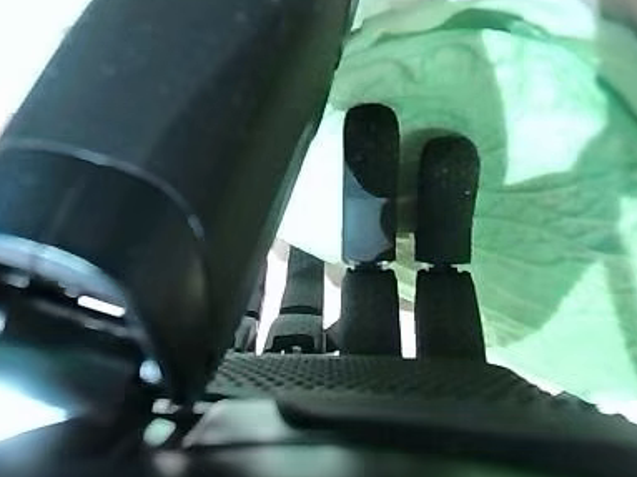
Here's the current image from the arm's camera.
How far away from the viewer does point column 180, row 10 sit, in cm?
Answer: 6.2 cm
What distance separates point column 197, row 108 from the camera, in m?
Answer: 0.057 m
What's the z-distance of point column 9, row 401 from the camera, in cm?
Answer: 5.4 cm
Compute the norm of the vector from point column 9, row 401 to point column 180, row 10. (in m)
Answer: 0.049 m
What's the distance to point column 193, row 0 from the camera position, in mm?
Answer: 63 mm
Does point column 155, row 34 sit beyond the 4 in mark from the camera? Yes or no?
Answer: No
